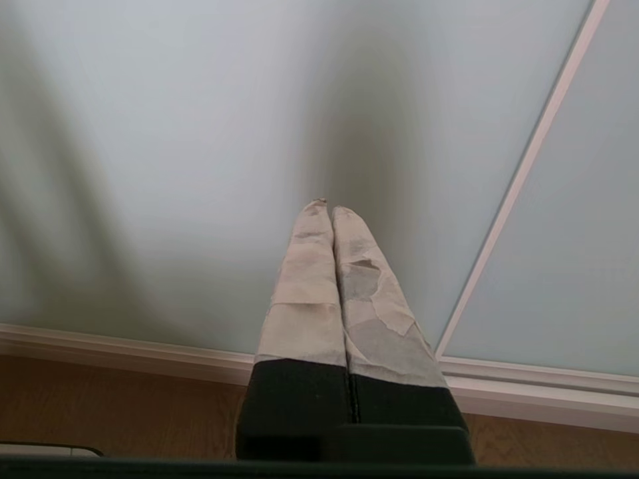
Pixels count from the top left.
For this image, is the spot at (588, 66) less than 20 centimetres away from the camera?
=> No
Does the photo show a silver frame strip?
=> Yes
Point to the bottom track. If it isn't there, say "null".
=> (127, 350)
Compare the spot at (504, 352) with the spot at (586, 32): which one is closer to the camera?
=> The spot at (586, 32)
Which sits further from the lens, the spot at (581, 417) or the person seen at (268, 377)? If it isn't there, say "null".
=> null
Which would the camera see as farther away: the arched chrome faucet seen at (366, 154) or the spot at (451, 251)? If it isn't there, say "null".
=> null
